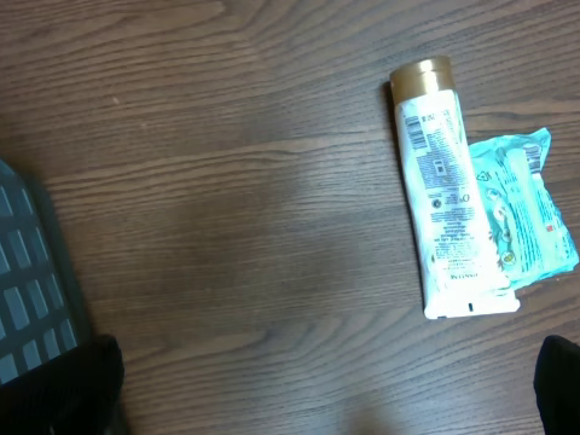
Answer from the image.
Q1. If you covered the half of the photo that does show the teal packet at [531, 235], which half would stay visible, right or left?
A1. left

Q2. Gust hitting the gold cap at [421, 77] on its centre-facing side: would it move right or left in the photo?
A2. right

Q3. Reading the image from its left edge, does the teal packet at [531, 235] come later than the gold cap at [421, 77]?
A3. yes

